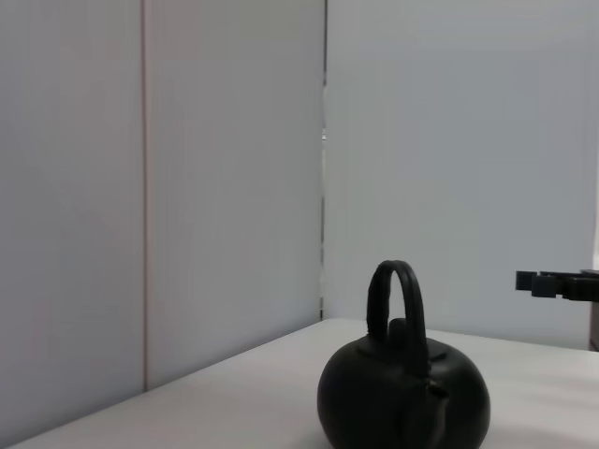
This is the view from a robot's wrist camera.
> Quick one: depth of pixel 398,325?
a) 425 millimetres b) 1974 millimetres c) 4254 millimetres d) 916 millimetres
a) 425 millimetres
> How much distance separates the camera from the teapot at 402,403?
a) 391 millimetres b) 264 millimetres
a) 391 millimetres
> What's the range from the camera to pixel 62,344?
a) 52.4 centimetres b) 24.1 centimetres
a) 52.4 centimetres
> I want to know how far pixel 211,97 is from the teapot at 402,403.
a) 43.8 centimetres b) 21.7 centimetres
a) 43.8 centimetres
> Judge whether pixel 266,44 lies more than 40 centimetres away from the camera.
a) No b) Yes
b) Yes
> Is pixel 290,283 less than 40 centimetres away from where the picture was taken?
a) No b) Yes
a) No
